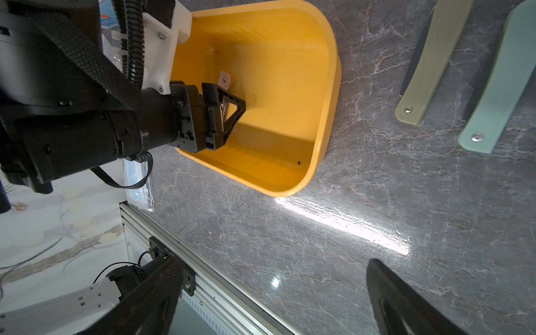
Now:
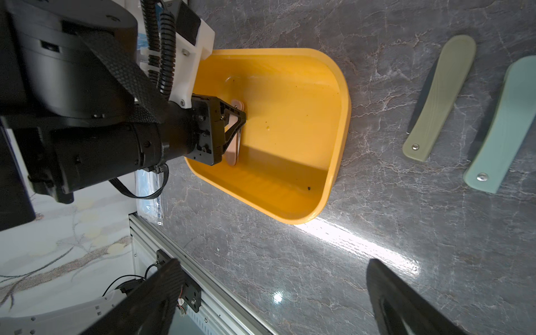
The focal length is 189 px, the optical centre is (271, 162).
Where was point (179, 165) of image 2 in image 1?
[166, 148]
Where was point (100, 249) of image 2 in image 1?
[91, 239]
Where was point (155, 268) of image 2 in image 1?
[149, 256]
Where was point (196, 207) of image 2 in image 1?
[186, 191]
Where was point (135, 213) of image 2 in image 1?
[125, 201]
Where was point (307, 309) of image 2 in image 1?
[300, 286]
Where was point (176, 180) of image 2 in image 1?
[165, 165]
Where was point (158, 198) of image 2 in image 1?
[147, 185]
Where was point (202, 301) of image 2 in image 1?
[196, 284]
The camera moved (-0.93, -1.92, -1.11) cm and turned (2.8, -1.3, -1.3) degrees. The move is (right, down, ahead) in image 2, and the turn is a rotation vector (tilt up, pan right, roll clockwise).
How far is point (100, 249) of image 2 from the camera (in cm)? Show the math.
In image 1: (91, 239)
Lens distortion: small, but non-square pixels can throw off triangulation
Depth ≈ 64.7 cm
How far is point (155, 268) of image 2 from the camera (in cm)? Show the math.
In image 1: (149, 256)
Lens distortion: small, but non-square pixels can throw off triangulation
Depth ≈ 58.3 cm
